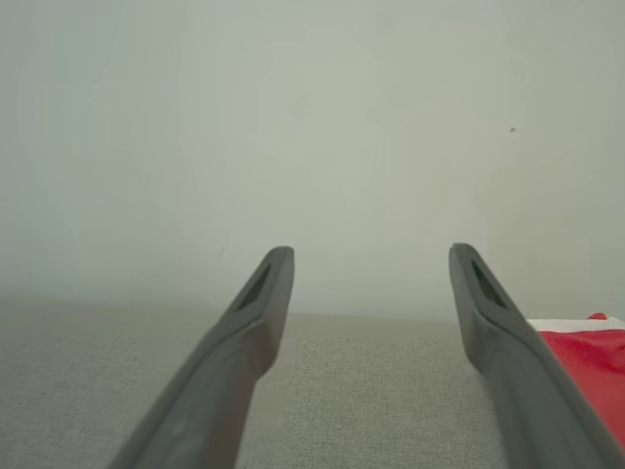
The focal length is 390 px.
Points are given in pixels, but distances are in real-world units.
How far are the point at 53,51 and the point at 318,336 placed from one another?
19.15 inches

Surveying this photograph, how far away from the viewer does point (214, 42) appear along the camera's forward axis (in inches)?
20.01

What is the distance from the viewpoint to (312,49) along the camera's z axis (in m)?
0.491

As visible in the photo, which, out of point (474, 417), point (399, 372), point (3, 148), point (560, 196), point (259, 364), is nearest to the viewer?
point (259, 364)

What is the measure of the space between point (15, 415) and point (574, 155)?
24.92 inches

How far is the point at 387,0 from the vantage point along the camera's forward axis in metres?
0.459

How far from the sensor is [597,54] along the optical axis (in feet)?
1.407

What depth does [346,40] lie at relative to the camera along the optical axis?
480 mm

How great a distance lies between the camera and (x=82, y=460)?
0.906ft

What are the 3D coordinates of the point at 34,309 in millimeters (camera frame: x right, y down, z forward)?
(-299, 82, 474)

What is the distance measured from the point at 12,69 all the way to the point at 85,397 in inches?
17.91

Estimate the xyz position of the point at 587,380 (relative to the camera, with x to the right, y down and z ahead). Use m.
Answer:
(0.204, 0.109, 0.255)

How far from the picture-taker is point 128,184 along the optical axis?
0.585 m

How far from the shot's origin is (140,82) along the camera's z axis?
539 millimetres

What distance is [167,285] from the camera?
0.629m

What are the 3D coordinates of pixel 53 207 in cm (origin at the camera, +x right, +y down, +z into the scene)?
(-36.0, -3.7, 61.4)

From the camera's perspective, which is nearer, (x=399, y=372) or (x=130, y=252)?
(x=399, y=372)

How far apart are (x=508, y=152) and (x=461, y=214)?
0.335 feet

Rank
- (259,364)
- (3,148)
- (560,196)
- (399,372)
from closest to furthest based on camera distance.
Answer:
1. (259,364)
2. (399,372)
3. (560,196)
4. (3,148)

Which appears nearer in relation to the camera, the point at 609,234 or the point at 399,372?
the point at 399,372

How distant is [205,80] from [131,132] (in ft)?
0.403

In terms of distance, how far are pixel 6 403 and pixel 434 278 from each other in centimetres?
47.5

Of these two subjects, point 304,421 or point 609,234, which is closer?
point 304,421
